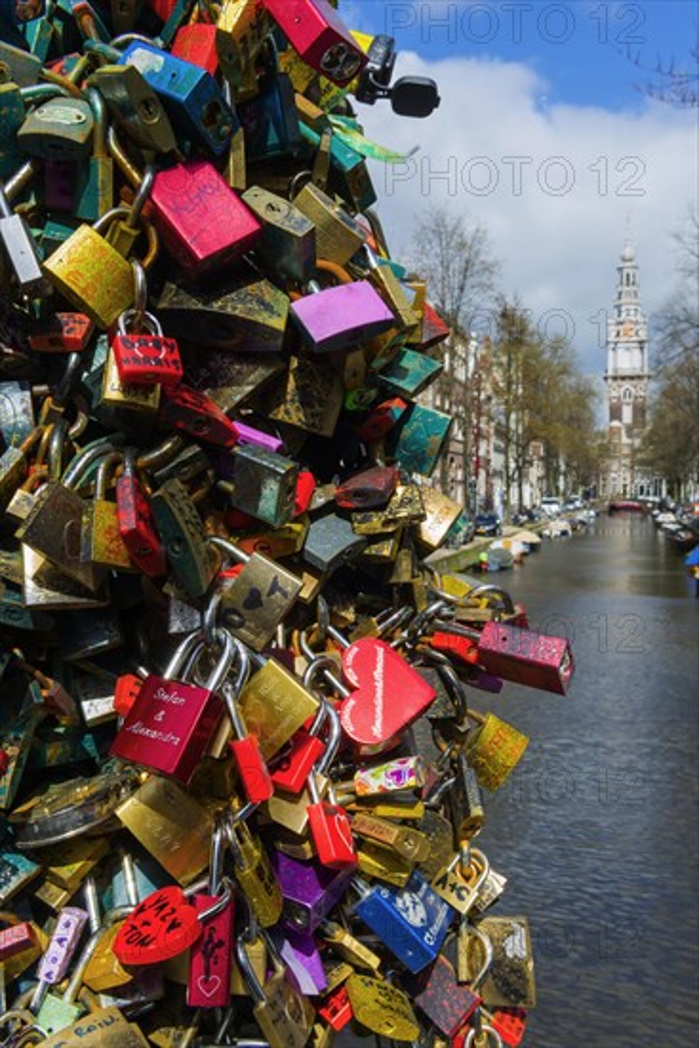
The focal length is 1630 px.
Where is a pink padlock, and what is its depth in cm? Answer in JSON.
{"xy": [200, 218], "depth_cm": 75.9}
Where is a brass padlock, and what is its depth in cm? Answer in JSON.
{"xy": [103, 523], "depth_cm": 73.7}
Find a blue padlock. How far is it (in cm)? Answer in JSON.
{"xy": [185, 96], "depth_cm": 75.0}
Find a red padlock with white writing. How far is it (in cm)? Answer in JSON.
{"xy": [176, 713], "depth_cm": 71.9}
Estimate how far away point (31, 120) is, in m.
0.748
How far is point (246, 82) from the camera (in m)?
0.800
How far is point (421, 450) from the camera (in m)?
0.892
